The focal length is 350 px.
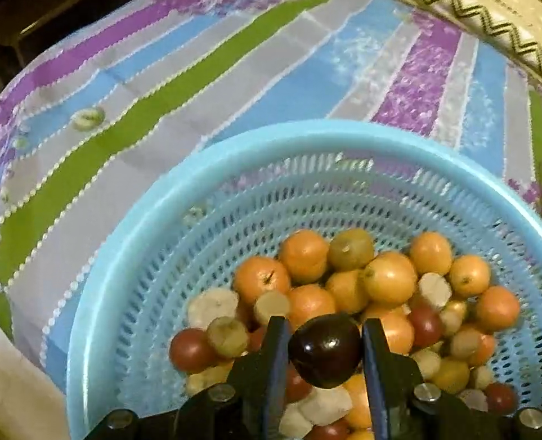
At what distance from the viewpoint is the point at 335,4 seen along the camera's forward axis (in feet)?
1.70

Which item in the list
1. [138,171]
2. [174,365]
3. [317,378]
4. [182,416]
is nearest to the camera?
[182,416]

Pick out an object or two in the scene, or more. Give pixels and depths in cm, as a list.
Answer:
- blue basket (117, 315): 15.9 cm
- striped bedspread (218, 52): 40.9 cm
- dark plum (325, 348): 10.6 cm

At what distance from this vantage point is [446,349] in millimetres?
231

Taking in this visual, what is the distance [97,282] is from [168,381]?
0.08 metres

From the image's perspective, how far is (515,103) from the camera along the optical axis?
0.47 meters

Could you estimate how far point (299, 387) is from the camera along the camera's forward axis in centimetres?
18.8

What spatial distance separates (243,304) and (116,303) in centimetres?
10.4

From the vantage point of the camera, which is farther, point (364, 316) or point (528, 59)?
point (528, 59)

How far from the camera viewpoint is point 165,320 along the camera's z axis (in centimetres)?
20.6

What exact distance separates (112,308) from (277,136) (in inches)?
5.72

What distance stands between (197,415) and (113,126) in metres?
0.34

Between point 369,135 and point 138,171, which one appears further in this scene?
point 138,171

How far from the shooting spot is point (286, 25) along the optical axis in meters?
0.46

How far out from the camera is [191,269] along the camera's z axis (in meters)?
0.23

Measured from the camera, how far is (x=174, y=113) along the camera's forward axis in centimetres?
34.9

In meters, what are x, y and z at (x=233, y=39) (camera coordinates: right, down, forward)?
(-0.059, -0.245, 0.426)

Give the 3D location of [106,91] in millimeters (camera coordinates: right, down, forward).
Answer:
(-200, -152, 359)
